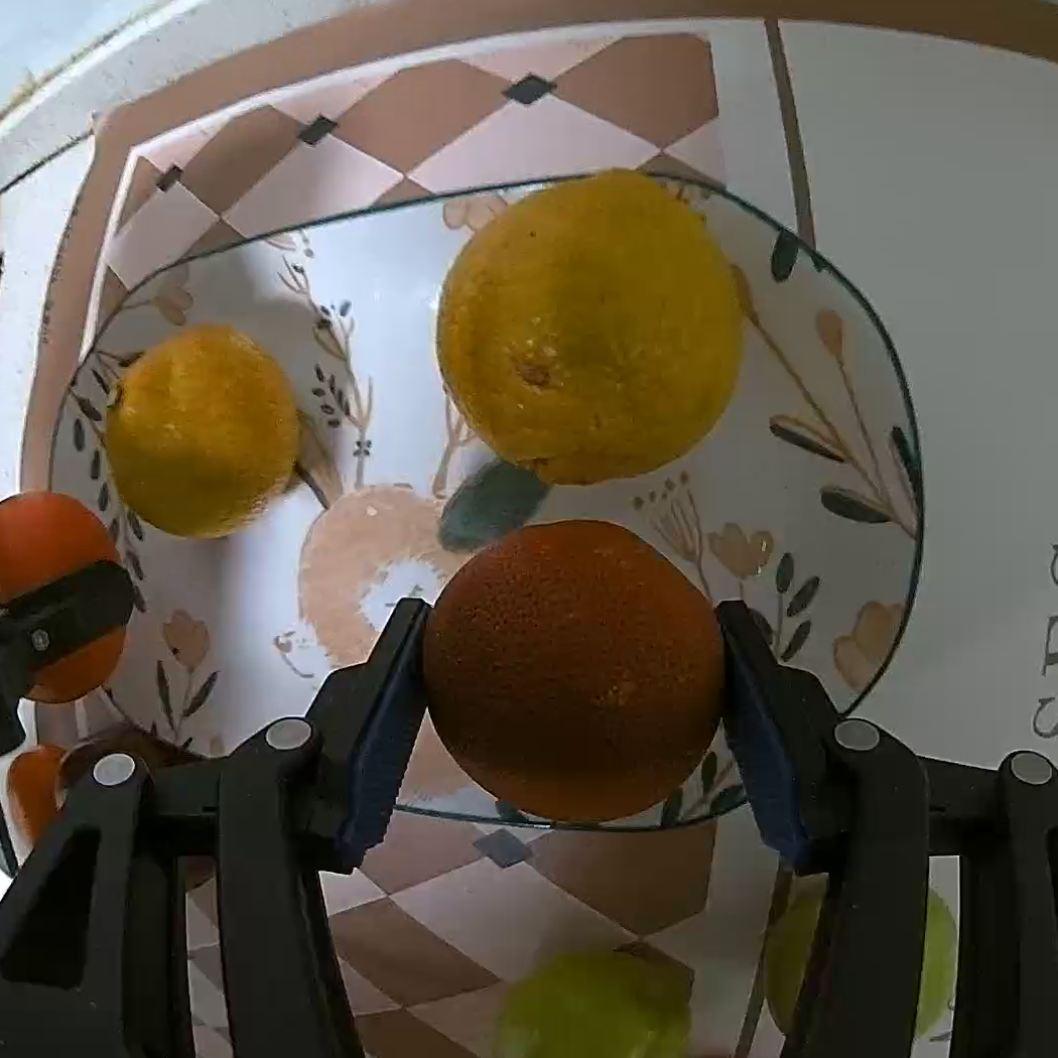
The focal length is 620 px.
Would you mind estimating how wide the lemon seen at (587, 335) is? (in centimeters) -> 5.6 centimeters
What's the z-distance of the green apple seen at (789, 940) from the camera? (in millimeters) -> 111 millimeters
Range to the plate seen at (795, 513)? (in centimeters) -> 14.0 centimeters
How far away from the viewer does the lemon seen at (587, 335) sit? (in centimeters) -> 9.7 centimeters
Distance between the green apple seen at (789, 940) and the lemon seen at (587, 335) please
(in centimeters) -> 14.9 centimeters
